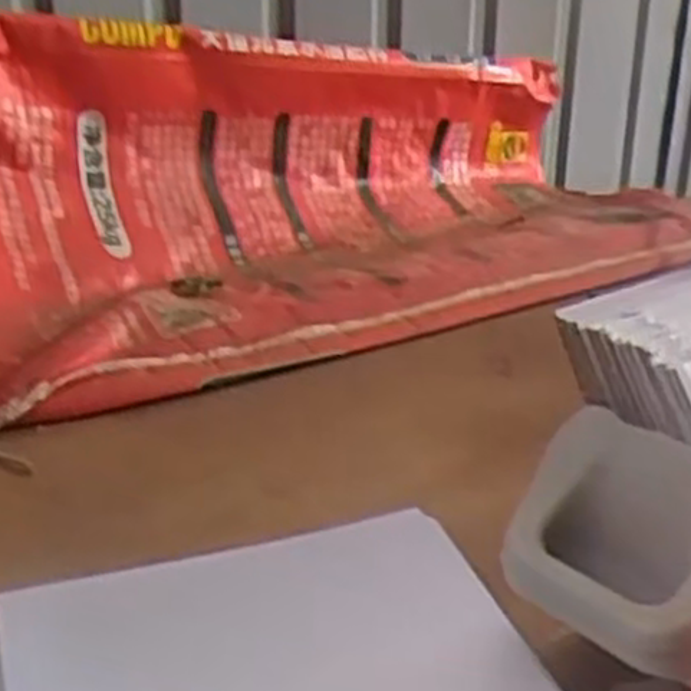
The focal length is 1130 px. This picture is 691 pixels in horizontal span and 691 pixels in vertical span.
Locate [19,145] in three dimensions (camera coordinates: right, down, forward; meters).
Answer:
(-0.262, -0.160, 0.905)

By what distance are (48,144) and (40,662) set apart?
56.4cm

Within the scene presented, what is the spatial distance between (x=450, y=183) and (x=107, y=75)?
15.18 inches

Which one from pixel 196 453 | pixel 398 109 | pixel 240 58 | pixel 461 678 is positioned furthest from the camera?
pixel 398 109

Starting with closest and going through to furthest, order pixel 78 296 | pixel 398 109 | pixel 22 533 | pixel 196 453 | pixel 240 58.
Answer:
1. pixel 22 533
2. pixel 196 453
3. pixel 78 296
4. pixel 240 58
5. pixel 398 109

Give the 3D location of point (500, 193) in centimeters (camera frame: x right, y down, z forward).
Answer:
(16.3, -16.0, 118.4)

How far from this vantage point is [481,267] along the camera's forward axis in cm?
93.2

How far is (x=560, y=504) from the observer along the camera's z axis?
47.2 cm

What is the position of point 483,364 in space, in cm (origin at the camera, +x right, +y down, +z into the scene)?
(9.6, 1.3, 78.3)

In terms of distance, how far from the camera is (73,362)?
748 mm

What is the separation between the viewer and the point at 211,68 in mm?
986

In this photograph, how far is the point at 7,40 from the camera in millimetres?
876

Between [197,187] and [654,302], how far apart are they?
1.861 feet

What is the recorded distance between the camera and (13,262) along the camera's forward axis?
858 mm

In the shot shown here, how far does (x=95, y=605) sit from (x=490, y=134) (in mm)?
817

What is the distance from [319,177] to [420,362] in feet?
1.157

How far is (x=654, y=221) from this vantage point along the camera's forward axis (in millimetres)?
1025

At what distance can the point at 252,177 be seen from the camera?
1.035 metres

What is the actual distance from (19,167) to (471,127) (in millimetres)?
483

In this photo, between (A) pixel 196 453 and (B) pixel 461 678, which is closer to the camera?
(B) pixel 461 678

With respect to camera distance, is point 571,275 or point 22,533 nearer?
point 22,533

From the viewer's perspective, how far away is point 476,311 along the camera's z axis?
2.860 ft

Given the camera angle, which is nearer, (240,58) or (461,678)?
(461,678)
